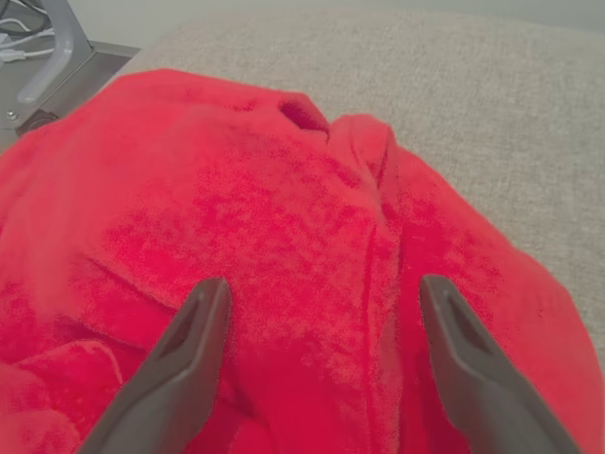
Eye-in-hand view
**Question:** From where this photo was taken, how far away is pixel (x=579, y=248)?
**Answer:** Approximately 156 millimeters.

**Question:** What's the distance from my viewpoint to pixel (x=596, y=284)?
**Answer:** 147 millimeters, roughly.

**Question:** i need the depth for pixel (x=477, y=89)
**Answer:** About 219 millimeters.

**Question:** camera to pixel (x=485, y=168) distance pls
**Answer:** Approximately 186 millimeters.

